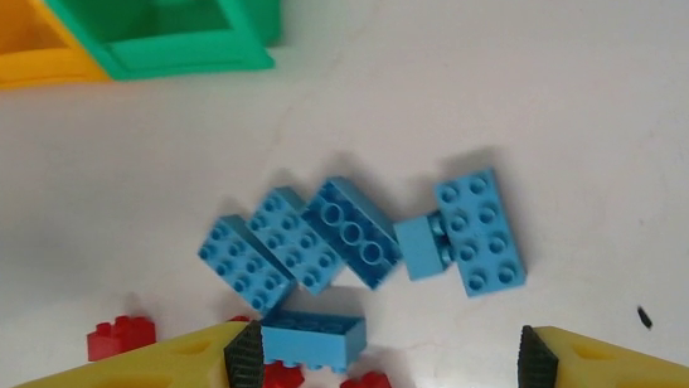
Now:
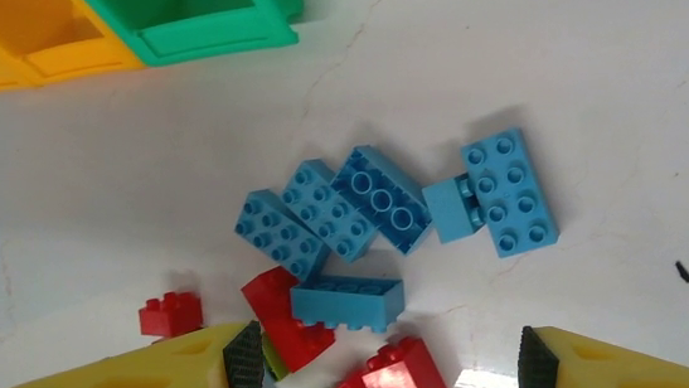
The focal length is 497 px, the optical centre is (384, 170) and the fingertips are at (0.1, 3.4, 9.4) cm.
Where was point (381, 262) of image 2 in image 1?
[344, 299]
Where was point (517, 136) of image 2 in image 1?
[490, 177]
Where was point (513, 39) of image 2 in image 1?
[490, 80]
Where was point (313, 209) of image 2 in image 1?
[280, 238]
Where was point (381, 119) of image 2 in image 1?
[355, 150]
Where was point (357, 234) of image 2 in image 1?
[324, 267]
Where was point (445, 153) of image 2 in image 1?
[418, 188]
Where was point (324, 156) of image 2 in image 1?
[295, 185]
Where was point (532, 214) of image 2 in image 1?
[502, 255]
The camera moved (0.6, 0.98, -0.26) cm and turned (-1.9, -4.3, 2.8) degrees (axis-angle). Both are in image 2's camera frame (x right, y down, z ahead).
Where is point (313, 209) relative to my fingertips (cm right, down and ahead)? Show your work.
In image 1: (280, 238)
Lens distortion: small
Corrected for the turn = (280, 238) rotated by (1.9, 4.3, -2.8) degrees = (322, 225)
Disparity in y = 225 - 209 = 16 px
Pixels from centre = 225 - 170 = 55 px
Depth = (focal length · move down - pixels from centre · move ahead) / disparity = (497 · 0.98 - 55 · (-0.26)) / 16 = (487.06 - (-14.3)) / 16 = 501.36 / 16 = 31.3 cm
Right of the camera = (x - centre x) · depth / focal length = (313 - 384) · 31.3 / 497 = -4.5 cm
Down from the camera = (y - centre y) · depth / focal length = (209 - 170) · 31.3 / 497 = 2.5 cm
From the fingertips = (right, down, depth) - fingertips = (-4.5, 2.5, 31.3) - (0.1, 3.4, 9.4) = (-4.6, -0.9, 21.9) cm
Is that point where the fingertips would close? no
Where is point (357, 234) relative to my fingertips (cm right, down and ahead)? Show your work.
In image 1: (324, 267)
Lens distortion: small
Corrected for the turn = (324, 267) rotated by (1.9, 4.3, -2.8) degrees = (366, 251)
Disparity in y = 251 - 234 = 17 px
Pixels from centre = 251 - 170 = 81 px
Depth = (focal length · move down - pixels from centre · move ahead) / disparity = (497 · 0.98 - 81 · (-0.26)) / 17 = (487.06 - (-21.06)) / 17 = 508.12 / 17 = 29.9 cm
Right of the camera = (x - centre x) · depth / focal length = (357 - 384) · 29.9 / 497 = -1.6 cm
Down from the camera = (y - centre y) · depth / focal length = (234 - 170) · 29.9 / 497 = 3.9 cm
From the fingertips = (right, down, depth) - fingertips = (-1.6, 3.9, 29.9) - (0.1, 3.4, 9.4) = (-1.7, 0.5, 20.5) cm
Is that point where the fingertips would close? no
